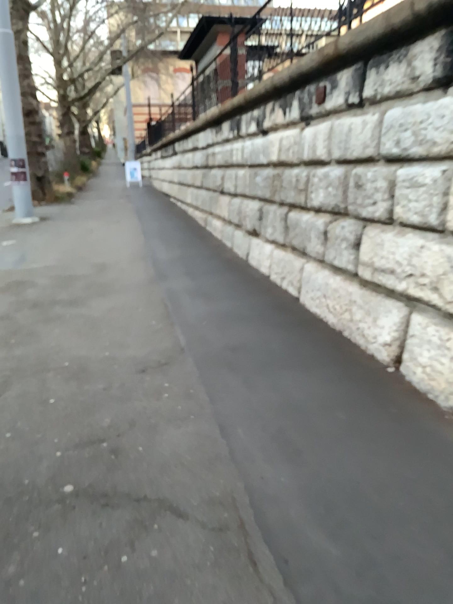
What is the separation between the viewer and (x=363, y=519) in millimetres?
2076

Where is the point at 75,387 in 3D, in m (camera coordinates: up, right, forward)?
(-0.60, -0.99, 3.35)

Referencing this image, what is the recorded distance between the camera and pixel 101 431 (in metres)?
2.78

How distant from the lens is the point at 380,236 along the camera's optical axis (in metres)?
3.81

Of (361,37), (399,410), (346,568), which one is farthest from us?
(361,37)

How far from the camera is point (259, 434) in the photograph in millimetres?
2715

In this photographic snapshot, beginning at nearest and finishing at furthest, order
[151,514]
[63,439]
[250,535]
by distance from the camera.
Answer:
[250,535], [151,514], [63,439]

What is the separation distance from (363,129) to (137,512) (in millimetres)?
3325

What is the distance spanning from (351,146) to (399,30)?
0.97 meters

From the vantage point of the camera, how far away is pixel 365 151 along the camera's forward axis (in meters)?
4.03

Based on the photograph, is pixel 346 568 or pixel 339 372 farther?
pixel 339 372

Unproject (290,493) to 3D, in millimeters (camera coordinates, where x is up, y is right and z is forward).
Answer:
(-873, 286, 2244)

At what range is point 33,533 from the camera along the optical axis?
6.81 feet

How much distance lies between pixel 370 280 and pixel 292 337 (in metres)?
0.76

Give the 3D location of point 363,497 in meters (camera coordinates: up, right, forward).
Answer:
(-0.88, 0.60, 2.20)

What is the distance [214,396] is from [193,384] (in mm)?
224

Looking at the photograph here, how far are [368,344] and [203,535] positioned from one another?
2.26 m

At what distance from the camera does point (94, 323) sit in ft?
15.2

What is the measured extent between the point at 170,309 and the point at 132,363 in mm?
1294

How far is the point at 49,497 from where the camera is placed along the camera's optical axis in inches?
89.4

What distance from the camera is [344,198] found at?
14.4 feet

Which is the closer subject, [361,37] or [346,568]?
[346,568]
